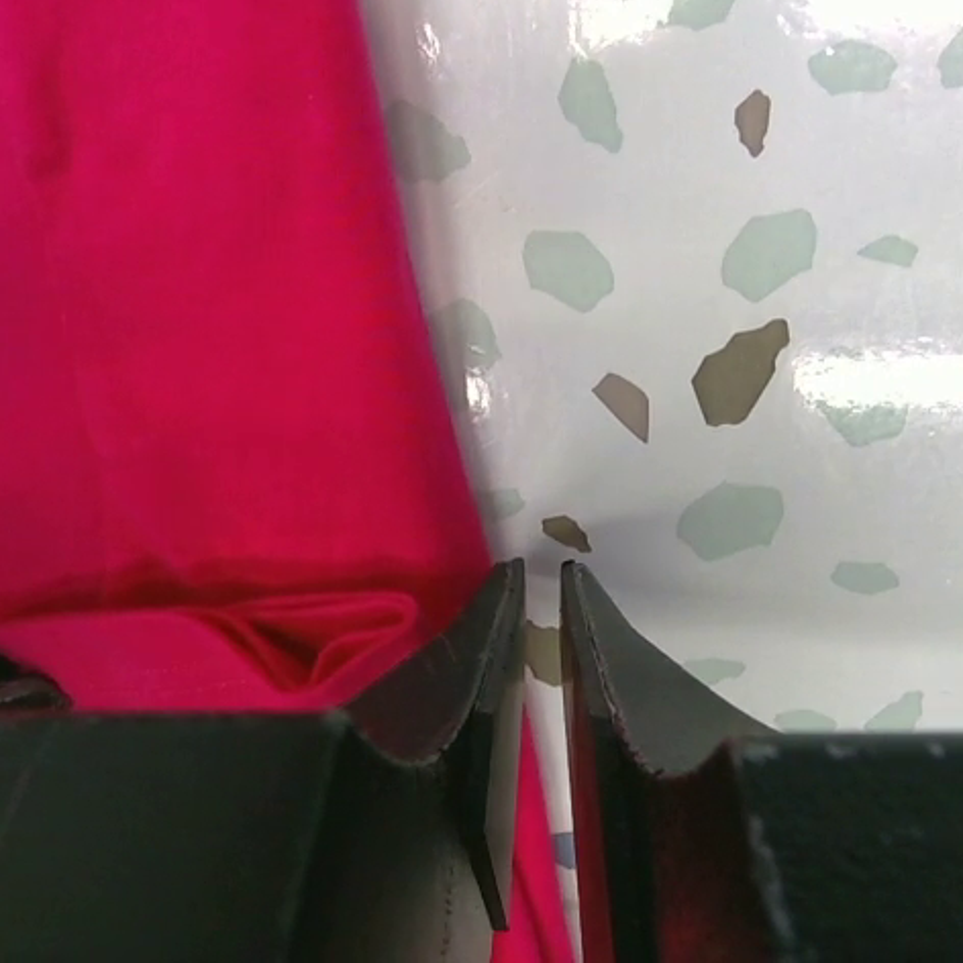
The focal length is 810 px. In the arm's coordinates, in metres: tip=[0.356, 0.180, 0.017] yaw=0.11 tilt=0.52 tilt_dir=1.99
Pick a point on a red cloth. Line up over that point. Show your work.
Red cloth: at (160, 396)
Where the gripper would land: (546, 564)
Gap right in the picture ≈ -0.067 m
Gap up in the picture ≈ 0.035 m
Picture right, in the arm's axes = (cos(yaw), sin(yaw)) = (cos(0.11), sin(0.11)) = (0.994, 0.110)
Picture up, in the arm's axes = (-sin(yaw), cos(yaw)) = (-0.110, 0.994)
Move = gap right · picture right + gap up · picture up = -0.067 · (0.994, 0.110) + 0.035 · (-0.110, 0.994) = (-0.070, 0.027) m
Goal = tip + move = (0.356, 0.180) + (-0.070, 0.027) = (0.286, 0.207) m
Length of the move = √((-0.070)² + 0.027²) = 0.075 m
Already lined up (within 0.02 m)? 0.075 ≥ 0.02, so no
